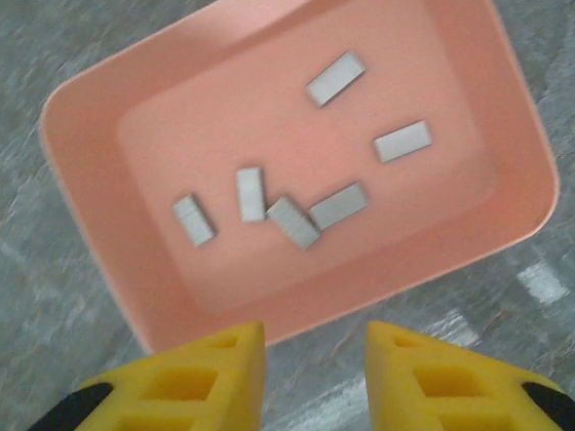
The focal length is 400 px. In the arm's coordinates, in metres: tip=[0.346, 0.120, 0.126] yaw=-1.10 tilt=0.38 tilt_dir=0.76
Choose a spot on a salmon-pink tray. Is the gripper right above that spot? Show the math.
Salmon-pink tray: at (94, 213)
Going straight down, the gripper lands at: (339, 240)
Error right in the picture ≈ -0.102 m
Error up in the picture ≈ 0.017 m
Picture right, in the arm's axes = (cos(yaw), sin(yaw)) = (cos(-1.10), sin(-1.10)) = (0.454, -0.891)
Picture up, in the arm's axes = (-sin(yaw), cos(yaw)) = (0.891, 0.454)
Move = error right * picture right + error up * picture up = -0.102 * (0.454, -0.891) + 0.017 * (0.891, 0.454) = (-0.031, 0.099) m
Goal = tip + move = (0.346, 0.120) + (-0.031, 0.099) = (0.315, 0.219) m
Distance to move = sqrt((-0.031)^2 + 0.099^2) = 0.104 m
Lined up (within 0.02 m)? 0.104 >= 0.02, so no
